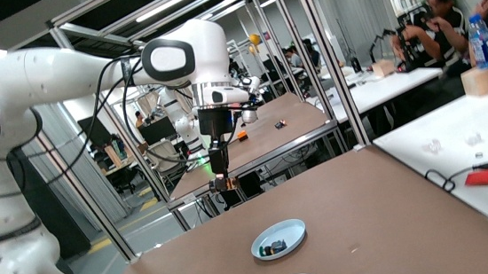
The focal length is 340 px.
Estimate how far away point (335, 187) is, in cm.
125.7
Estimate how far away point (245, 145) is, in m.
2.67
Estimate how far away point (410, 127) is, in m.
1.46
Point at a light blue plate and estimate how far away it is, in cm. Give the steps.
Location: (290, 230)
Edges: (252, 253), (304, 227)
Apparent span = √((304 - 252)² + (253 - 227)²) = 58 px
True span ≈ 18.1 cm
Distance from the camera = focal length · true span / apparent span = 340 · 18.1 / 58 = 106.1 cm
